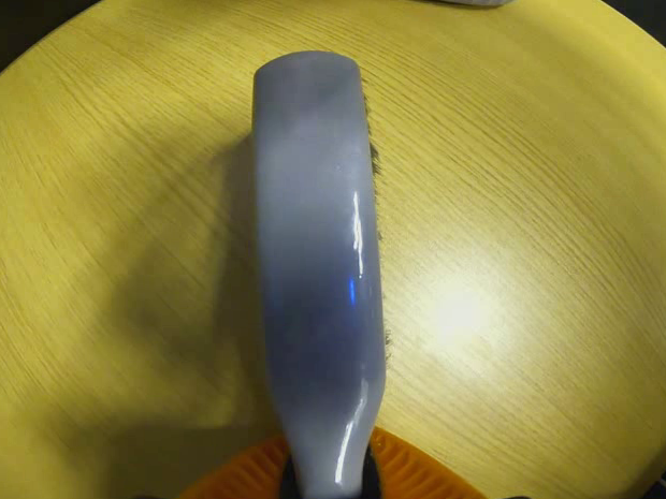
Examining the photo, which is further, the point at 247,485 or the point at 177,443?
the point at 177,443

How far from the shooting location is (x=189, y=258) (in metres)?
0.143

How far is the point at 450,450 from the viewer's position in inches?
5.30

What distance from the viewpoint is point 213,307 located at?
5.52 inches

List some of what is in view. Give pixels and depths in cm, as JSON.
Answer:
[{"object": "yellow wooden desktop", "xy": [77, 235], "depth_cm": 14.1}, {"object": "small grey broom", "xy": [318, 266], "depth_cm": 8.9}]

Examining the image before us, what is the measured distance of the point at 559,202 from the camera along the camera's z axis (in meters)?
0.154

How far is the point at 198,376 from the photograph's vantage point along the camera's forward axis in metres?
0.135

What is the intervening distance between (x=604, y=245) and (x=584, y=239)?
1.8 cm

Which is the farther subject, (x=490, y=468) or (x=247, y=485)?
(x=490, y=468)

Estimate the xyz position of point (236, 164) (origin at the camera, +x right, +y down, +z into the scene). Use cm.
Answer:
(-4.4, -4.5, 15.0)

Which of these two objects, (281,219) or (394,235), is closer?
(281,219)

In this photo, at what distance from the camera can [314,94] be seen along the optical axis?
0.094m

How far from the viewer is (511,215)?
0.496ft

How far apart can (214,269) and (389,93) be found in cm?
12.9

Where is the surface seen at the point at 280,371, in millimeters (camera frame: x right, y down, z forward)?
(-14, 38, 87)

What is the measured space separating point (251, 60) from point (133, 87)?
0.235 feet

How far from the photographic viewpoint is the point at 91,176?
0.146m

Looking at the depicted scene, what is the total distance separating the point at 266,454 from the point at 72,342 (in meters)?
0.120
